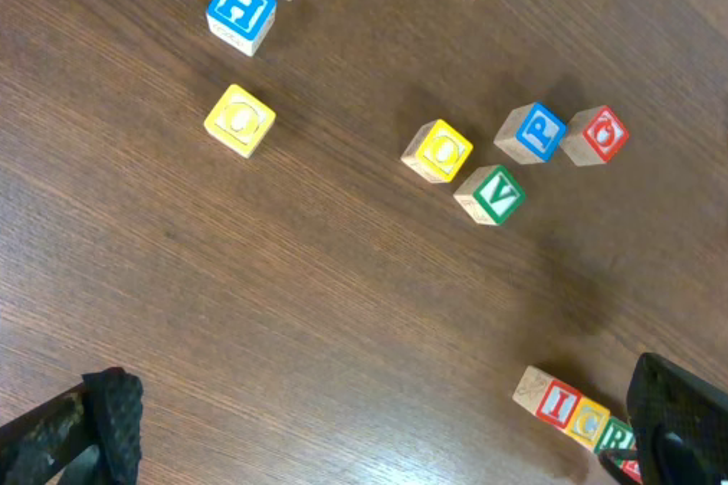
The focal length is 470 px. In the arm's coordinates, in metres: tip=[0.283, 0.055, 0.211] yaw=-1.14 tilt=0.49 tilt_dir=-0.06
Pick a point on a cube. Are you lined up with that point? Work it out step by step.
Cube: at (243, 7)
Spot straight below the gripper: (288, 267)
Error right in the image ≈ -0.028 m
Error up in the image ≈ 0.154 m
Image right, in the arm's axes = (cos(yaw), sin(yaw)) = (cos(-1.14), sin(-1.14)) = (0.418, -0.909)
Image up, in the arm's axes = (-sin(yaw), cos(yaw)) = (0.909, 0.418)
Move = error right · image right + error up · image up = -0.028 · (0.418, -0.909) + 0.154 · (0.909, 0.418) = (0.128, 0.090) m
New position = tip + move = (0.283, 0.055) + (0.128, 0.090) = (0.411, 0.145) m
Distance to move = √(0.128² + 0.090²) = 0.156 m
Lined up (within 0.02 m)? 0.156 ≥ 0.02, so no
